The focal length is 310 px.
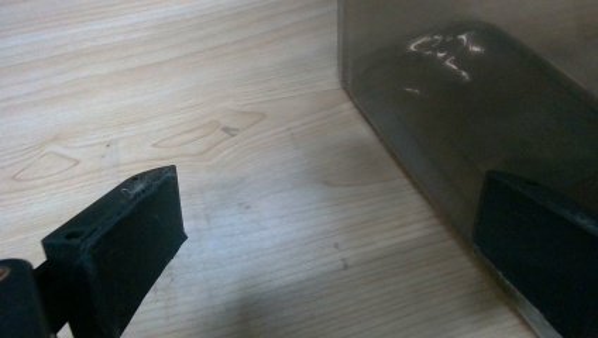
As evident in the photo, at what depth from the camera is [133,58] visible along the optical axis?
0.649ft

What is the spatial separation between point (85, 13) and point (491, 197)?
11.02 inches

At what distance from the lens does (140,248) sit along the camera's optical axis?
0.072 meters

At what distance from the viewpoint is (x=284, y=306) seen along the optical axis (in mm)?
123

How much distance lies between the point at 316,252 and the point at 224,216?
4.5cm

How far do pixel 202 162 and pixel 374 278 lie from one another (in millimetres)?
99

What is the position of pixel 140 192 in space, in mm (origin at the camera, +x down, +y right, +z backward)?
(6, -38, -74)

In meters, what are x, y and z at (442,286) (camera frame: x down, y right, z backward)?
(0.048, 0.059, -0.125)

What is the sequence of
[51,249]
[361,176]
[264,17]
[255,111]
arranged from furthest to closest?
[264,17]
[255,111]
[361,176]
[51,249]

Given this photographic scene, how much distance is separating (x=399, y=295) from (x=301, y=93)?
0.385 feet

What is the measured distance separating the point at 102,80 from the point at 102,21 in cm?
6.2

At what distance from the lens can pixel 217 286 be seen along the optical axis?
12.7 cm

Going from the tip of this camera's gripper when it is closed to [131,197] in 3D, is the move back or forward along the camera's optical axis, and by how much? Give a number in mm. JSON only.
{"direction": "back", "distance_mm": 43}

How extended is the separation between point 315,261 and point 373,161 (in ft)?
0.192

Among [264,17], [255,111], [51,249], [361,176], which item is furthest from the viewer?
[264,17]

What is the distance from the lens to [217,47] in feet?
0.661

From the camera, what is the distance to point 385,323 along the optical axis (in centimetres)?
11.9

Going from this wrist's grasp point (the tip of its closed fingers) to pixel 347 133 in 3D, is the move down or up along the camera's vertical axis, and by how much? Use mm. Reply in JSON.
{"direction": "up", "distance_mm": 27}

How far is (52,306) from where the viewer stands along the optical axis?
56 millimetres

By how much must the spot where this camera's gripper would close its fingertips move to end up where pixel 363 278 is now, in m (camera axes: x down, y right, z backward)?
(0.038, 0.017, -0.014)

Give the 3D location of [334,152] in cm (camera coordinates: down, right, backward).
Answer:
(-0.9, 1.8, -15.9)

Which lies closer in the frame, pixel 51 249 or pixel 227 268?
pixel 51 249

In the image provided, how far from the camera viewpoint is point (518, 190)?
0.074 meters

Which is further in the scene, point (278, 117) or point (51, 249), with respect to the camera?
point (278, 117)

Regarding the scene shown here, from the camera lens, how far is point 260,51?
0.199 meters

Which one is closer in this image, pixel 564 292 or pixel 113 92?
pixel 564 292

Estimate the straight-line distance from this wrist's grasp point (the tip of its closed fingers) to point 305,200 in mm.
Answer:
33
